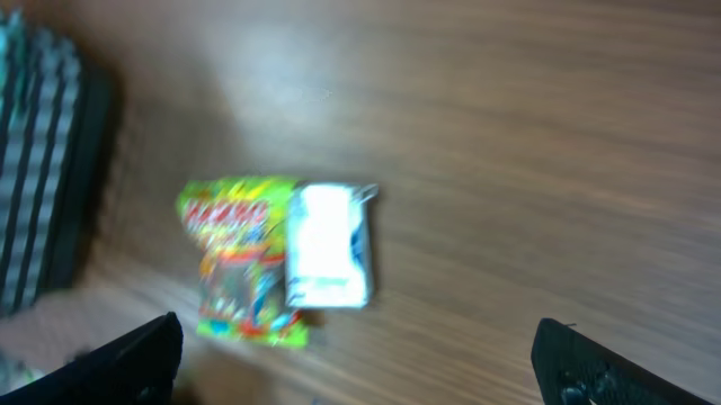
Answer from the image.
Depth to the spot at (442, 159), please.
The camera sees the spot at (442, 159) at a depth of 33.3 cm.
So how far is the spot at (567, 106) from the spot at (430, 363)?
Measured point to point, the spot at (567, 106) and the spot at (430, 363) are 25.8 cm apart.
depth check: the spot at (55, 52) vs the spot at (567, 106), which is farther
Of the spot at (55, 52) and the spot at (567, 106), the one with the larger depth is the spot at (55, 52).
